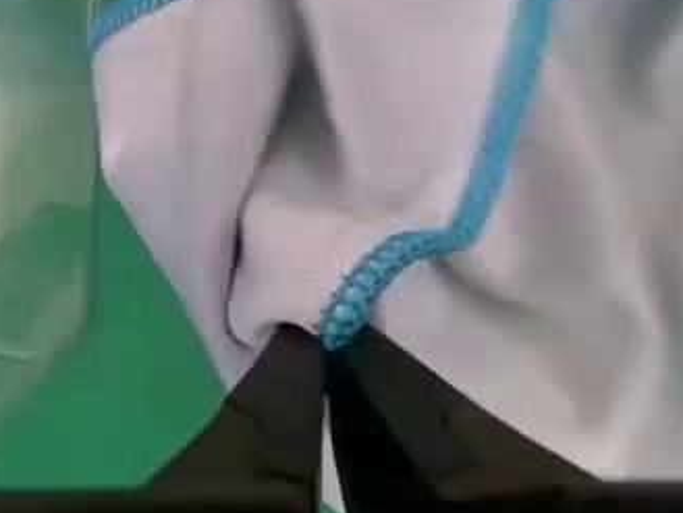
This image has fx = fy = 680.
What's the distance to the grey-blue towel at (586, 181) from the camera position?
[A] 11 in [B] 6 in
B
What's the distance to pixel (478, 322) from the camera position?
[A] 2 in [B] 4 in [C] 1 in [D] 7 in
D
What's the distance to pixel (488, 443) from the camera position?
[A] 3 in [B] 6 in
A
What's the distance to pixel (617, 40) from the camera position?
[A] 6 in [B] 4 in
A
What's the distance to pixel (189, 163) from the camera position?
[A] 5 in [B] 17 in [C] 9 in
A
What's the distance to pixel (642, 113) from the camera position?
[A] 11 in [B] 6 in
B
